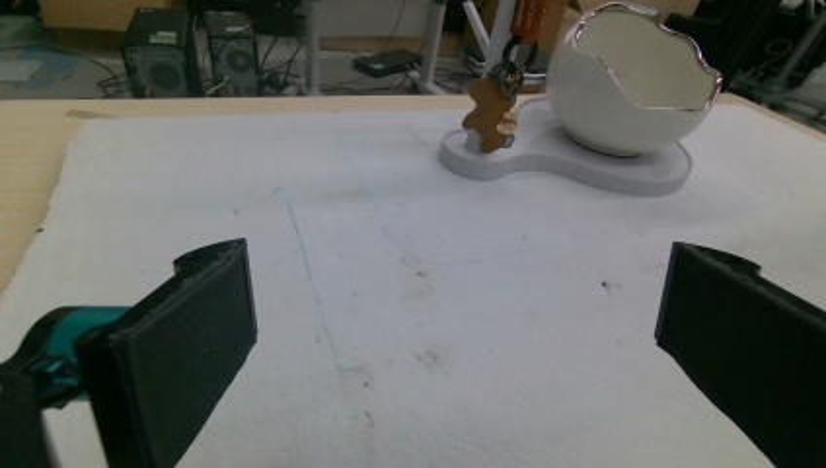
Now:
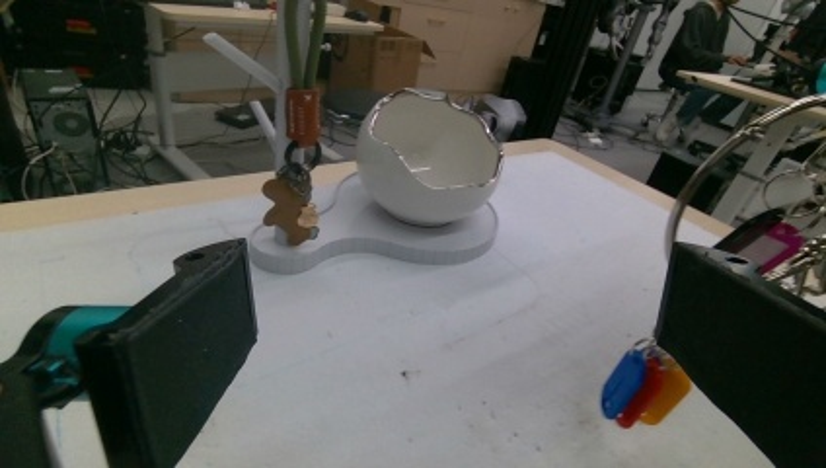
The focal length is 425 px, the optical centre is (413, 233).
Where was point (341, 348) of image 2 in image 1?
[538, 250]
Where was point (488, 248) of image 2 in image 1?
[679, 187]
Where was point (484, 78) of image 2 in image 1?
hidden
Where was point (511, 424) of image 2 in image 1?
hidden
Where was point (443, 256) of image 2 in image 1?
[633, 185]
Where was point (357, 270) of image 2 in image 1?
[543, 186]
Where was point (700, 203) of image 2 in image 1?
out of view
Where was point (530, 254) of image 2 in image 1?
[728, 200]
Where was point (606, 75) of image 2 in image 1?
[792, 38]
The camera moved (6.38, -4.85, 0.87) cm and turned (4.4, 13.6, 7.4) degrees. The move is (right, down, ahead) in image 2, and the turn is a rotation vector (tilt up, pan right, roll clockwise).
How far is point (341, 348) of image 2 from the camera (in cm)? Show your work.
Same point in image 1: (538, 250)
Lens distortion: small
Without the rotation = (538, 250) rotated by (-4.4, -13.6, -7.4) degrees = (437, 272)
Shift in x = 437 - 341 = 96 px
Pixels from centre = 437 - 413 = 24 px
Depth = (focal length · move right - pixels from centre · move ahead) / shift = (425 · 6.38 - 24 · 0.87) / 96 = (2711.5 - 20.88) / 96 = 2690.62 / 96 = 28.0 cm
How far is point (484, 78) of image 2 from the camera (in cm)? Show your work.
Same point in image 1: hidden, so can't triangulate
Depth ≈ 329.8 cm
